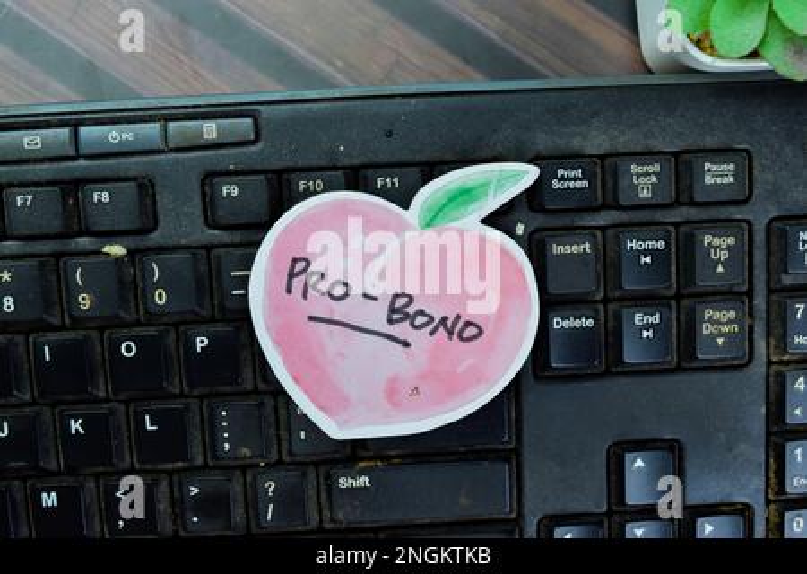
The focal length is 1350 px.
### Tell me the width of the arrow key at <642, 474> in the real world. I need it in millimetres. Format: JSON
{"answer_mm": 17}

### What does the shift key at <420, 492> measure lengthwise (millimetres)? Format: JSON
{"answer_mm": 48}

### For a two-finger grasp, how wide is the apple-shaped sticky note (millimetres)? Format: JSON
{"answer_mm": 70}

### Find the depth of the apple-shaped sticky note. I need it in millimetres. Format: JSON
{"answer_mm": 345}

